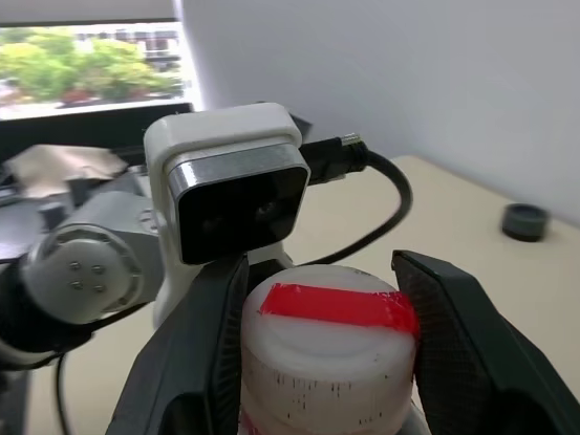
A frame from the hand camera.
Which has the larger distance to the camera, pixel x=457, y=302 or pixel x=123, y=282?

Pixel x=123, y=282.

Find the distance between pixel x=226, y=428 and pixel x=133, y=246. I need it in millimetres.

169 millimeters.

Say whether pixel x=279, y=214 sits closer to the lens than pixel x=296, y=305 does.

No.

How far off is pixel x=226, y=428 from whoever took this picture? I need it in millimetres.

65 millimeters.

Depth of pixel x=394, y=384 from the viewer? I need it in millimetres.

78 millimeters.

Depth estimate for pixel x=133, y=246, please. I need it in millimetres.

216 millimeters.

